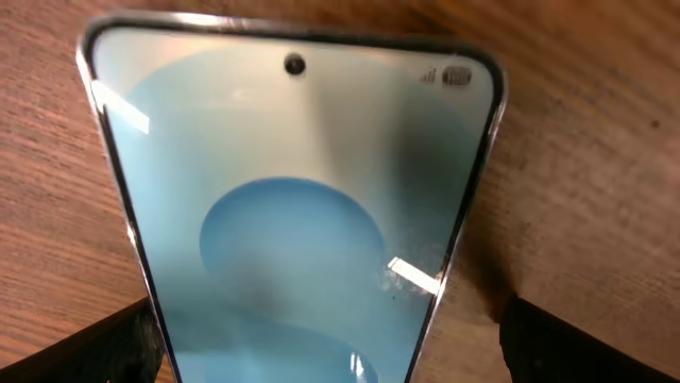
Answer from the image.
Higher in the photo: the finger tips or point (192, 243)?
point (192, 243)

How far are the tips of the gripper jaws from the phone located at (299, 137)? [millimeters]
roughly 53 mm

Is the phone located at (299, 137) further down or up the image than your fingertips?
up

